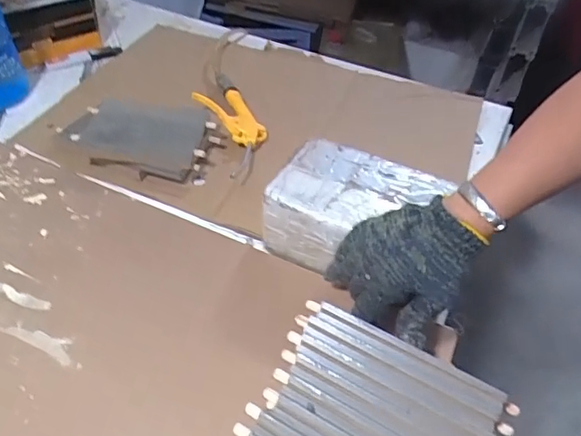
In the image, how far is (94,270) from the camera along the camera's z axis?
581 mm

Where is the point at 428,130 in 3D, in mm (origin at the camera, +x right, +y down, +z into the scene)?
(301, -191, 1103)

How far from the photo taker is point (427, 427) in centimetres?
35.0

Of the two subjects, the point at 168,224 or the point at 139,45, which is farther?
the point at 139,45

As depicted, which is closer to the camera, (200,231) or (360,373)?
(360,373)

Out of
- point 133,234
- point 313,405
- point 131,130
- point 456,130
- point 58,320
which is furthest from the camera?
point 456,130

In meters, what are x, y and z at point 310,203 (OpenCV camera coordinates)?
(0.021, -0.016, 0.544)

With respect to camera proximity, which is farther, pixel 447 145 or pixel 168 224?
pixel 447 145

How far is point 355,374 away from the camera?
1.242 feet

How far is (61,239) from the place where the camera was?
23.78 inches

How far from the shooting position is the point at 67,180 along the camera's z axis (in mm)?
673

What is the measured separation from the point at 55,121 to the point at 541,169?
0.695 metres

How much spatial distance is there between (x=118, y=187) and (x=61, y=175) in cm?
8.5

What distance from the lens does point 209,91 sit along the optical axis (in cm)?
87.0

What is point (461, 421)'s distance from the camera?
0.354m

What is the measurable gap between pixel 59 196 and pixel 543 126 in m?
0.560

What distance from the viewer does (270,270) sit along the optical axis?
1.886ft

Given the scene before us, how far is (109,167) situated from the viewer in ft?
2.319

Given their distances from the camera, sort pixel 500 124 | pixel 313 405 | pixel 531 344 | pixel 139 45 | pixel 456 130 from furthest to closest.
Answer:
pixel 531 344
pixel 456 130
pixel 139 45
pixel 500 124
pixel 313 405

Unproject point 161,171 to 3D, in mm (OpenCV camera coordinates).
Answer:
(-176, -63, 688)

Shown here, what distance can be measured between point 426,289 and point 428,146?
78.9cm

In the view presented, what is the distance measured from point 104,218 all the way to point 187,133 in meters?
0.154

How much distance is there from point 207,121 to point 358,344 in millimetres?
454
